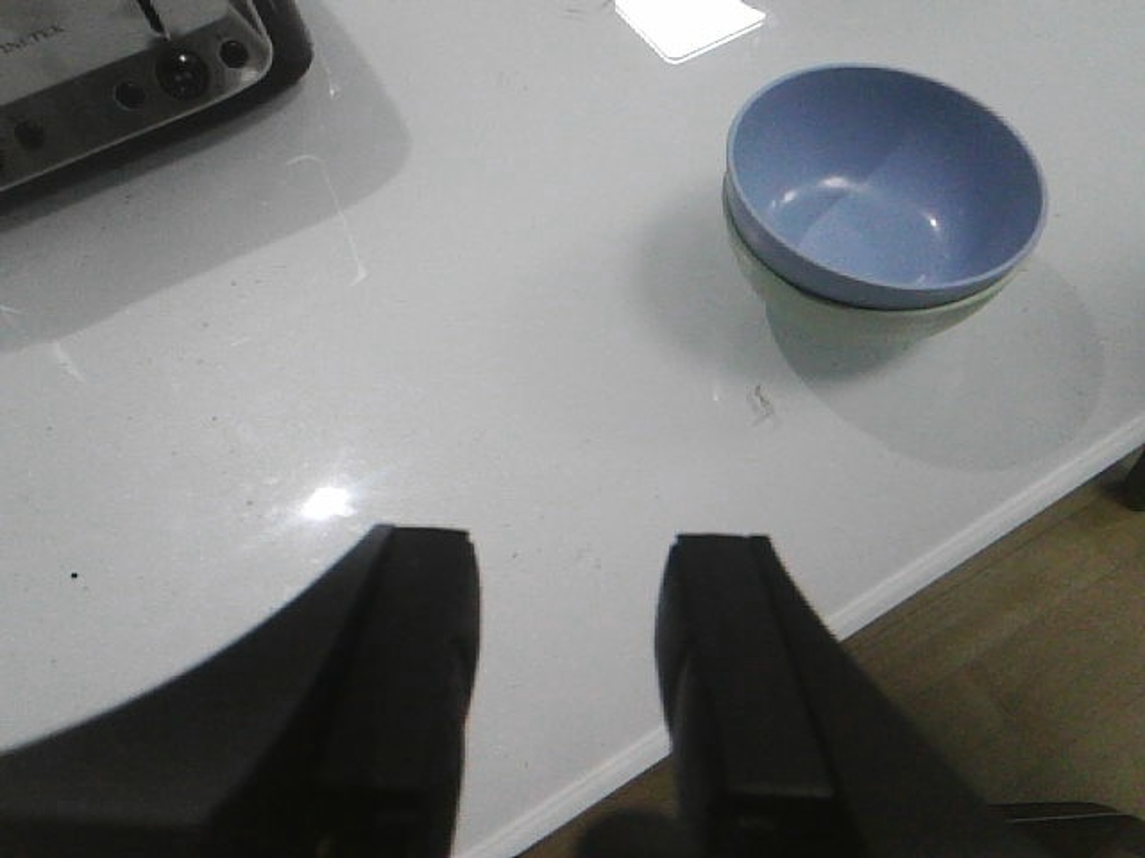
Looking at the blue bowl at column 881, row 188, how wide is it?
1. 9 centimetres 2. 6 centimetres 3. 13 centimetres
3.
Depth estimate for the blue bowl at column 881, row 188, please.
1. 80 centimetres 2. 43 centimetres
2.
